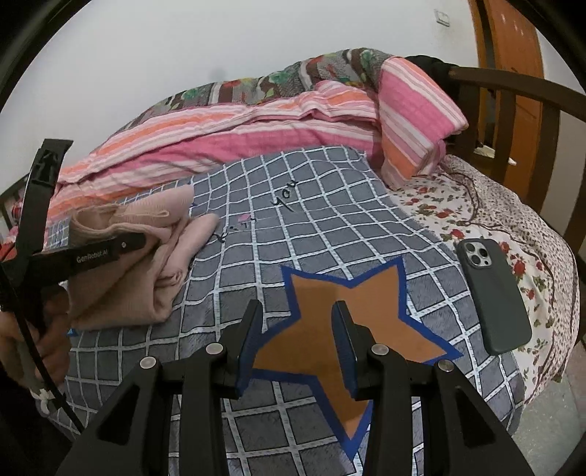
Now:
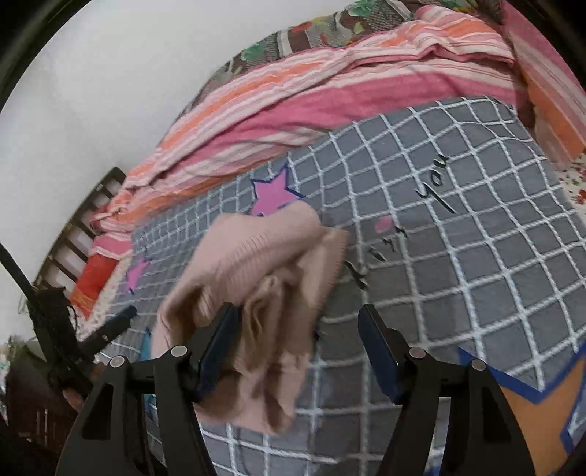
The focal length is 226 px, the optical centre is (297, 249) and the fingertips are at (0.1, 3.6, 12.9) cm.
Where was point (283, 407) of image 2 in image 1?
[164, 305]
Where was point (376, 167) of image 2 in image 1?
[248, 188]
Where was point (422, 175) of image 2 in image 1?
[277, 192]
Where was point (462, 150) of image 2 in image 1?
[309, 177]
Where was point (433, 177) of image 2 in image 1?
[284, 193]
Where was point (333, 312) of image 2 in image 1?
[202, 256]
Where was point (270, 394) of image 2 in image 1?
[157, 298]
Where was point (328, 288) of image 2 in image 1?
[201, 243]
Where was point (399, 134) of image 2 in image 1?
[269, 167]
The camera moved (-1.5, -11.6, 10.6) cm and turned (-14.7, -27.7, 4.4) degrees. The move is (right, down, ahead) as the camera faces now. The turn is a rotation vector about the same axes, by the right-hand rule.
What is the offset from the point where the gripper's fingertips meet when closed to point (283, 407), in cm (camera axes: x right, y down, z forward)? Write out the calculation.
Same point in image 1: (164, 305)
Lens distortion: too large to triangulate
Estimated depth ≈ 14.3 cm
Right of the camera ≈ -1.1 cm
Down from the camera ≈ 12.1 cm
Offset = (right, down, depth) − fingertips = (-1.1, 12.1, 14.3) − (0.1, 3.6, 12.9) = (-1.2, 8.5, 1.4) cm
Between the fingers? no
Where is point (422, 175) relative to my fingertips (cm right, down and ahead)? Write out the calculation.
Same point in image 1: (277, 192)
Lens distortion: too large to triangulate
Estimated depth ≈ 22.8 cm
Right of the camera ≈ 14.7 cm
Down from the camera ≈ -8.8 cm
Offset = (right, down, depth) − fingertips = (14.7, -8.8, 22.8) − (0.1, 3.6, 12.9) = (14.6, -12.4, 9.9) cm
Between the fingers? no
